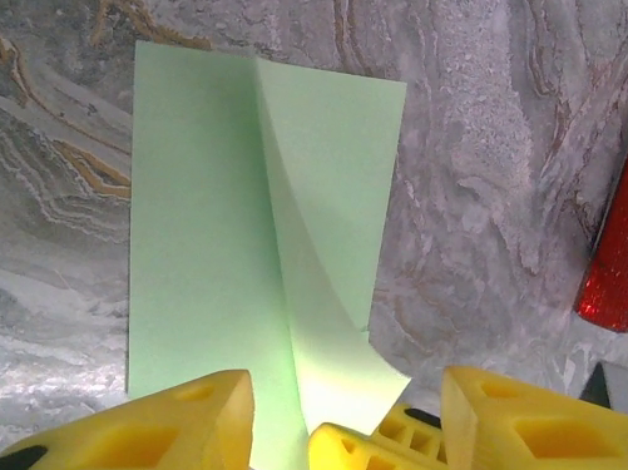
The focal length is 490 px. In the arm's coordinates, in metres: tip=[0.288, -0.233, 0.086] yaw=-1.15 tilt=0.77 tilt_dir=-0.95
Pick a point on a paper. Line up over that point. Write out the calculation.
Paper: pixel (231, 233)
Going straight down, the gripper lands at: (175, 275)
Offset right in the picture ~ 0.019 m
Offset up in the picture ~ 0.008 m
Picture right, in the arm's axes = (cos(yaw), sin(yaw)) = (cos(-1.15), sin(-1.15)) = (0.408, -0.913)
Picture up, in the arm's axes = (-sin(yaw), cos(yaw)) = (0.913, 0.408)
Move = offset right * picture right + offset up * picture up = 0.019 * (0.408, -0.913) + 0.008 * (0.913, 0.408) = (0.015, -0.014) m
New position = tip + move = (0.288, -0.233) + (0.015, -0.014) = (0.303, -0.247) m
Distance to move = sqrt(0.015**2 + (-0.014)**2) = 0.021 m
Lined up before the move (within 0.02 m)? 0.021 >= 0.02, so no
